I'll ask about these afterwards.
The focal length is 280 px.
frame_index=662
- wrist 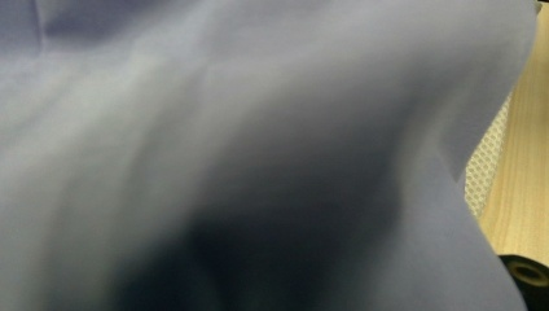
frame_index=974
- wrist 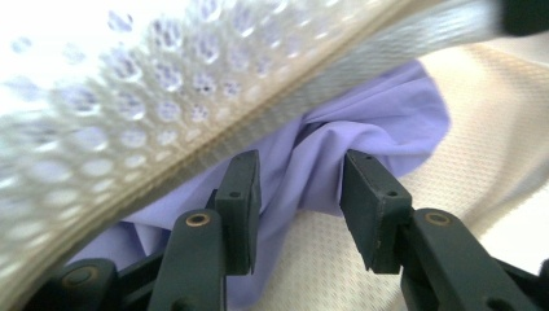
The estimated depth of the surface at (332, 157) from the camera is 9.9cm.
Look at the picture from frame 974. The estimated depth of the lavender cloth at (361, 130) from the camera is 9.8cm.
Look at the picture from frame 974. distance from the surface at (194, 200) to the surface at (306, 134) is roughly 4.6cm
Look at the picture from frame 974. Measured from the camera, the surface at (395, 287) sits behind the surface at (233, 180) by 3.6cm.
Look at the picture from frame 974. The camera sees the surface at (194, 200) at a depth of 9.1cm.
